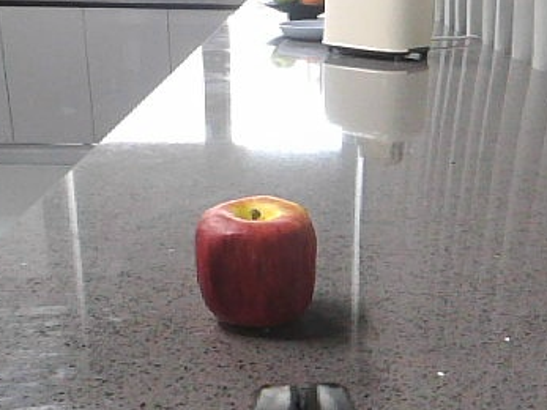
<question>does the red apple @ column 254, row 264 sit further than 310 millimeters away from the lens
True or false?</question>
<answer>true</answer>
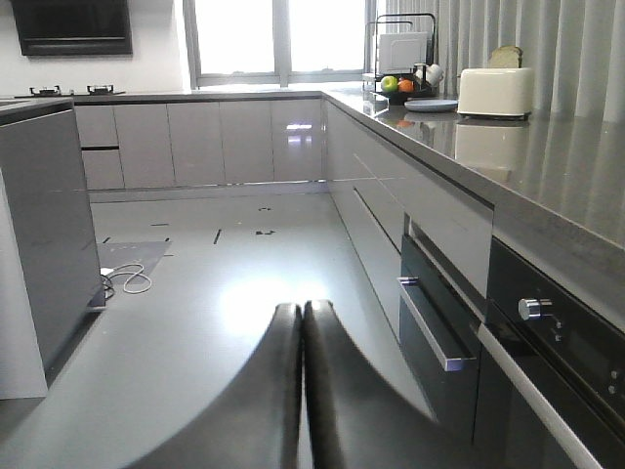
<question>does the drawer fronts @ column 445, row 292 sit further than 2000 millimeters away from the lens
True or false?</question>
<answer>false</answer>
